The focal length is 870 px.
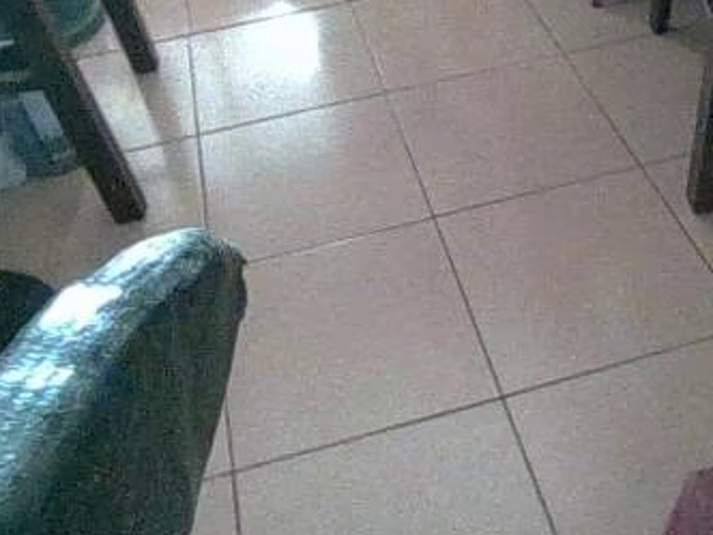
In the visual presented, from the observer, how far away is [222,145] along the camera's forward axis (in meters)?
1.204

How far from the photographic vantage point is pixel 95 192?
1.167m

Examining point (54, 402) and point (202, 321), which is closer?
point (54, 402)

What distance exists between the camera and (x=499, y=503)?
0.804 m

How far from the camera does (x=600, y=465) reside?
81.0cm

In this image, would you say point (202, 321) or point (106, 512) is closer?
point (106, 512)

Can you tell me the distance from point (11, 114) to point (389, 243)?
1.642ft

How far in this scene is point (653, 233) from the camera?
3.215 feet

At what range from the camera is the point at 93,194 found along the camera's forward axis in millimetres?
1164

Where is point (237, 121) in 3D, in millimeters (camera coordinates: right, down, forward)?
(-164, -204, 1232)

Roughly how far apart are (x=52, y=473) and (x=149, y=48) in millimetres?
1330

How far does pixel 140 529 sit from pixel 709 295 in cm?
92.4

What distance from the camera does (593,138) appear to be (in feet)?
3.617

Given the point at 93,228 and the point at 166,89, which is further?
the point at 166,89

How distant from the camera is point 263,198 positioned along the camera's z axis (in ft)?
3.672

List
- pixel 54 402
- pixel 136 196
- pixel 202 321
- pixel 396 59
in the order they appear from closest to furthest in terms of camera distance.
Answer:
pixel 54 402
pixel 202 321
pixel 136 196
pixel 396 59

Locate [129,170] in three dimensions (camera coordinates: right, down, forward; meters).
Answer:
(-0.275, -0.119, 1.101)

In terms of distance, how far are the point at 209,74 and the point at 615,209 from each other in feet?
2.129

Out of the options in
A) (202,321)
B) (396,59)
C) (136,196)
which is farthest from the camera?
(396,59)

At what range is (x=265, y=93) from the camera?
1.270 m

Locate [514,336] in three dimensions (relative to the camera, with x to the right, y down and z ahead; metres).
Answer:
(0.168, 0.073, 0.919)

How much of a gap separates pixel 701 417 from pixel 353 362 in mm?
357

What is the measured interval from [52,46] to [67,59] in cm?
4.2
